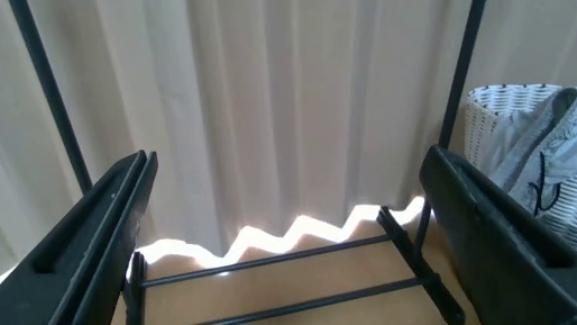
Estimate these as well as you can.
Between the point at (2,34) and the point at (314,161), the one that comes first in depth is the point at (2,34).
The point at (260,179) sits 966mm from the camera.
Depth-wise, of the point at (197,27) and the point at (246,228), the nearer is the point at (197,27).
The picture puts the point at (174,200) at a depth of 975mm.
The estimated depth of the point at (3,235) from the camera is 912mm.
